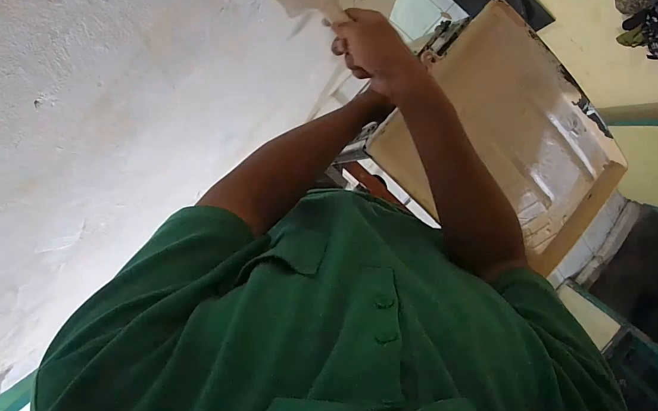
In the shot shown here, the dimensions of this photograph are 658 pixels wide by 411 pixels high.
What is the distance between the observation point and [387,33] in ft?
1.07

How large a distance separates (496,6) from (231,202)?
415mm

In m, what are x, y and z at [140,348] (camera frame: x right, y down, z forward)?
(-0.101, 0.081, 0.171)

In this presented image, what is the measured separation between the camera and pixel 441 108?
1.090 feet

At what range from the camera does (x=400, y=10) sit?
1919 mm

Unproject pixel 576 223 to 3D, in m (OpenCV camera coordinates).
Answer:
(0.376, 0.034, 0.463)

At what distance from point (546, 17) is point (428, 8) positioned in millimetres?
685

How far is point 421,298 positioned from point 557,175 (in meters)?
0.37

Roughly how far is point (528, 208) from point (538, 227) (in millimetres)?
33

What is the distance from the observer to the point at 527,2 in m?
1.47

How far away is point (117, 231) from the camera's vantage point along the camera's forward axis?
0.68 meters

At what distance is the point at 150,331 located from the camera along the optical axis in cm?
18.3

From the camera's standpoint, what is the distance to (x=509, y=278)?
1.031 feet

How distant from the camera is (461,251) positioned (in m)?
0.34

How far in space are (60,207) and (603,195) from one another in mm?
788

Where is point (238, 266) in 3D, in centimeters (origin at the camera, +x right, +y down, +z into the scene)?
(-6.5, 4.5, 25.8)

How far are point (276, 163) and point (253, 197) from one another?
4.6cm

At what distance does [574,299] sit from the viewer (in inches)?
73.59
